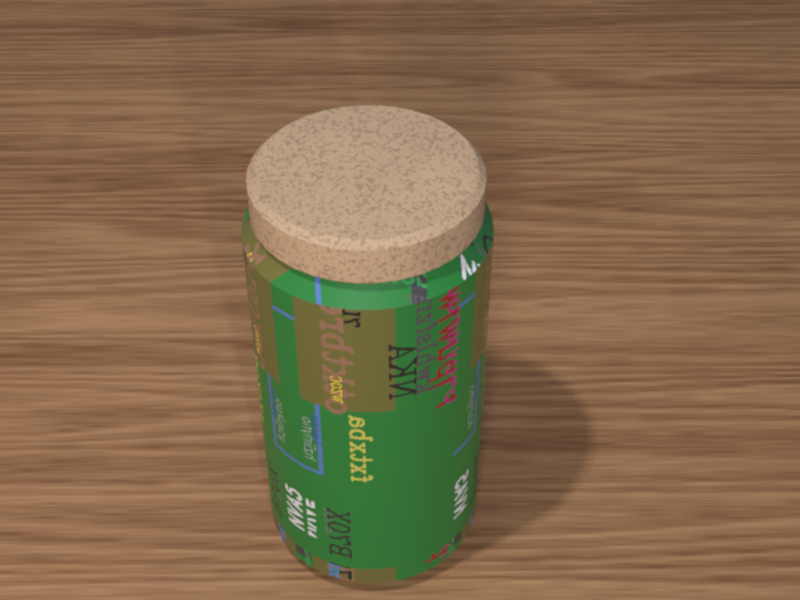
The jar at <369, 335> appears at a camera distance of 33.0 centimetres.
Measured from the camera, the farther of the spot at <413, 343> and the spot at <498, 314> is the spot at <498, 314>.
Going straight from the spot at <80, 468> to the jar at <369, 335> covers 17.0 centimetres.
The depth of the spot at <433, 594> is 40.9 centimetres.
